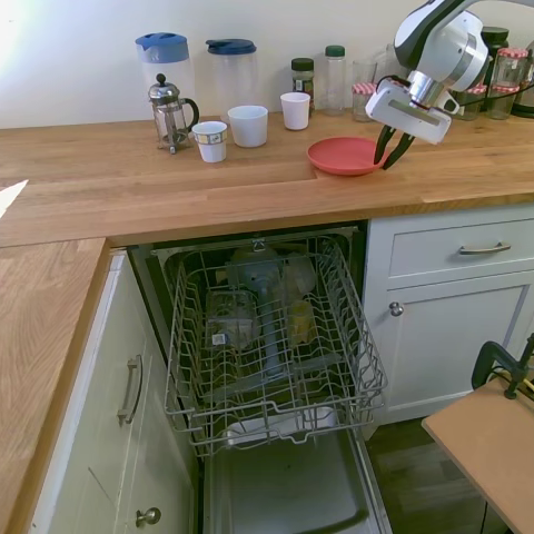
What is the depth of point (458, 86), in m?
0.810
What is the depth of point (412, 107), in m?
0.931
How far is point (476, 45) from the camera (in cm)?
76.9
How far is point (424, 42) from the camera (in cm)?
74.6
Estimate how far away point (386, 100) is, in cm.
90.6
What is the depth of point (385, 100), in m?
0.905
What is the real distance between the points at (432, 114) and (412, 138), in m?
0.067
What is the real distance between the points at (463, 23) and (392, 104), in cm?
19.3
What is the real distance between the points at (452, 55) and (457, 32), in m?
0.039
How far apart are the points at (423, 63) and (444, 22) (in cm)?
8.0
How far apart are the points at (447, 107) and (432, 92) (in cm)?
6.2
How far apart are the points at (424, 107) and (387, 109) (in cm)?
7.9
